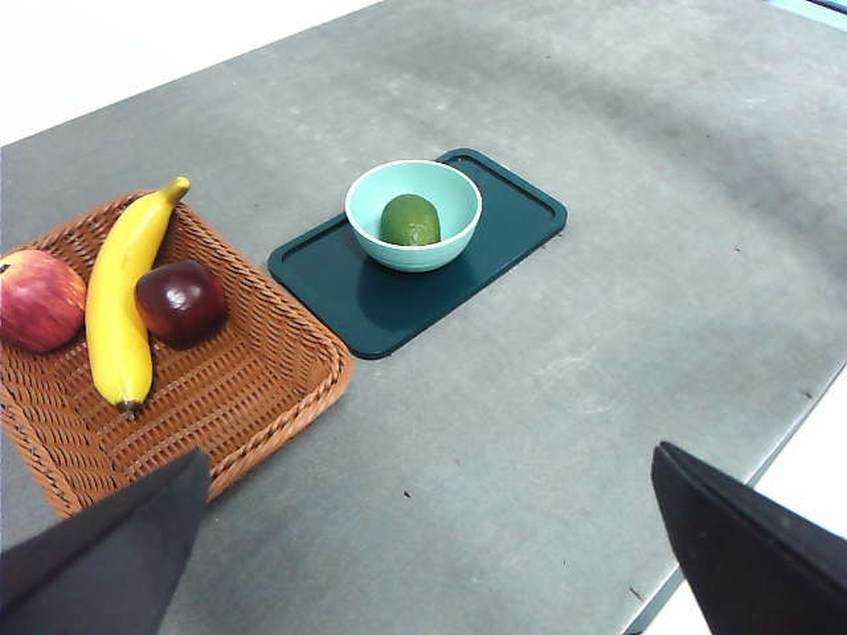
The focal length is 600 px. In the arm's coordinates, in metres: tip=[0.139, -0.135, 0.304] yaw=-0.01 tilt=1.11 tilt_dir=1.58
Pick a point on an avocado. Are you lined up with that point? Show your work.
Avocado: at (412, 220)
Going straight down, the gripper lands: below the image
Offset right in the image ≈ -0.027 m
Offset up in the image ≈ 0.351 m
Image right, in the arm's axes = (cos(yaw), sin(yaw)) = (cos(-0.01), sin(-0.01)) = (1.000, -0.010)
Image up, in the arm's axes = (-sin(yaw), cos(yaw)) = (0.010, 1.000)
Move = offset right × image right + offset up × image up = -0.027 × (1.000, -0.010) + 0.351 × (0.010, 1.000) = (-0.023, 0.351) m
New position = tip + move = (0.139, -0.135) + (-0.023, 0.351) = (0.116, 0.216) m
Distance to move = √((-0.023)² + 0.351²) = 0.352 m
Lined up (within 0.02 m)? 0.352 ≥ 0.02, so no
